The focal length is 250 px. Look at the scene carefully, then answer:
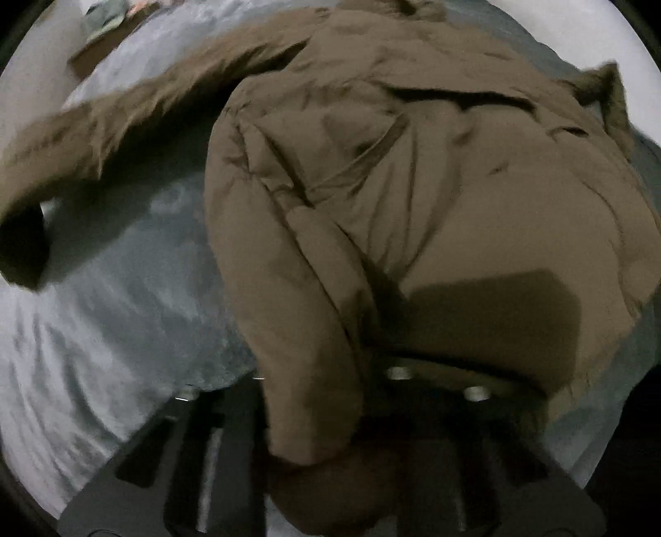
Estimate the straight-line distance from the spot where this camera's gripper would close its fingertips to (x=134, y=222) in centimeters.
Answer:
14.6

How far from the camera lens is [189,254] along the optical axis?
0.126 metres

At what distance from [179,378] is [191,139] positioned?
6.47 inches

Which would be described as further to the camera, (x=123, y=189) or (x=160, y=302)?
(x=123, y=189)

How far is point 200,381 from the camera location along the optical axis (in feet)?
0.335

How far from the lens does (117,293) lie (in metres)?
0.115

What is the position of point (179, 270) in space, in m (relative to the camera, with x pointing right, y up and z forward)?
(-0.083, -0.004, 0.122)

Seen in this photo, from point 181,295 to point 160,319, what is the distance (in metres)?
0.019

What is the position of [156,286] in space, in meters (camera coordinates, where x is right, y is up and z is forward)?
(-0.098, -0.013, 0.118)

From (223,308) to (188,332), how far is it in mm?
24

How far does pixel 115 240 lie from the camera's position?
127 millimetres

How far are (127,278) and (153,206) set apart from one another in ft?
0.165

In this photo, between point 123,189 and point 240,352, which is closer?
point 240,352

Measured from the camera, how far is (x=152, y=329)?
11.0 centimetres

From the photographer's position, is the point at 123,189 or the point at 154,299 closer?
the point at 154,299

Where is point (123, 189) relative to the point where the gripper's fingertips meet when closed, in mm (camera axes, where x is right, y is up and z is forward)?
(-159, 91, 11)

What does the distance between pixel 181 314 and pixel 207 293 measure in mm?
19

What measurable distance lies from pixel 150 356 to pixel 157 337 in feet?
0.039

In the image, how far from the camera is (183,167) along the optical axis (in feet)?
0.485

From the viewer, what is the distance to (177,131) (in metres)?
0.161

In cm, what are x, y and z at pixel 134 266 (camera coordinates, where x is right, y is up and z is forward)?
(-12.0, -0.2, 12.2)

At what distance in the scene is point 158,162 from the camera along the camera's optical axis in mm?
150

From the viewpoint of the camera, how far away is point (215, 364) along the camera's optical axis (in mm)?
106
